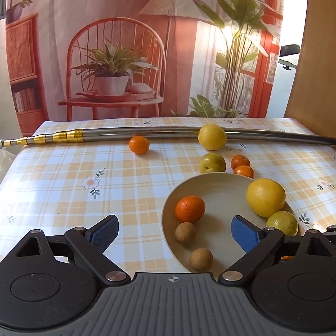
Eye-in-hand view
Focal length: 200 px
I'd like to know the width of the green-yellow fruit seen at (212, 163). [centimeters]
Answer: 4.5 centimeters wide.
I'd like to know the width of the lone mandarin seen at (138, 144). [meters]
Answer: 0.041 meters
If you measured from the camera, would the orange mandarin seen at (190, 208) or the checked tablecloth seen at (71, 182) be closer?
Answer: The orange mandarin, by the look of it.
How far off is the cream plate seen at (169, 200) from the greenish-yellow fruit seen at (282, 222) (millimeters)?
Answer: That's roughly 151 millimeters.
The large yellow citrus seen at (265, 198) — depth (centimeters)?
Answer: Estimated at 25.0 centimeters.
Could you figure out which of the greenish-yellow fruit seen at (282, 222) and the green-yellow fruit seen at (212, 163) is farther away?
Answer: The green-yellow fruit is more distant.
